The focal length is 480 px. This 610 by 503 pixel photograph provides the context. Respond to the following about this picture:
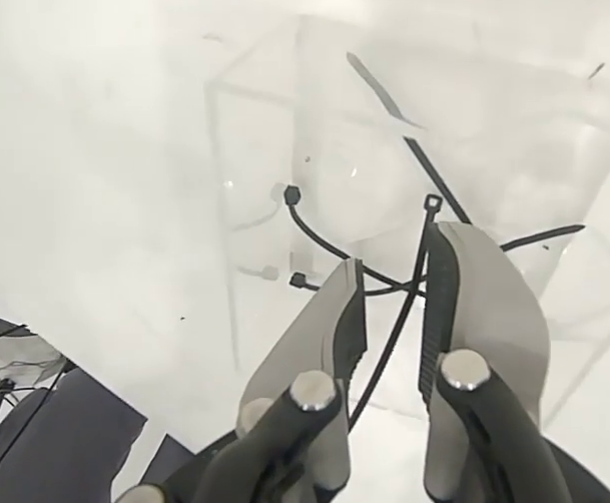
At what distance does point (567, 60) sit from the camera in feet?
0.325

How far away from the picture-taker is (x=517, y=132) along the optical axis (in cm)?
11.3

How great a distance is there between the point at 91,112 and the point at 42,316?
0.127 metres

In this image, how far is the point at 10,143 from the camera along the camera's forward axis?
16.8 cm

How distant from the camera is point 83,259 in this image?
0.645 ft

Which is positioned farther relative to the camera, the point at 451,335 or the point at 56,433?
the point at 56,433

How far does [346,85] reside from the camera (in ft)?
0.390

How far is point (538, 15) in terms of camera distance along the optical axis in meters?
0.096

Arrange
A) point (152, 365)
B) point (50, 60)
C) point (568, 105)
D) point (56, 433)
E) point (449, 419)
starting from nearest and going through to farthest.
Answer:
point (449, 419), point (568, 105), point (50, 60), point (152, 365), point (56, 433)

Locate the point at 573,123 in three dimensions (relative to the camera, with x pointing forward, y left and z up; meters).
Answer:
(0.107, -0.065, 0.031)

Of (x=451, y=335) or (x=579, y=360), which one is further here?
(x=579, y=360)

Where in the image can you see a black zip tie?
[430, 214]

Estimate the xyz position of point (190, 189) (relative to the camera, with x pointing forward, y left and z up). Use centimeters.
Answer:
(15.6, 3.4, 2.0)

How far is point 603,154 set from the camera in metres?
0.110

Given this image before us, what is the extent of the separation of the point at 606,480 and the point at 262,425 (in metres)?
0.204

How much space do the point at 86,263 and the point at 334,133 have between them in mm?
121

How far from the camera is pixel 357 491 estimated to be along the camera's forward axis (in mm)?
271

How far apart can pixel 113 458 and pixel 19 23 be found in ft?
2.676
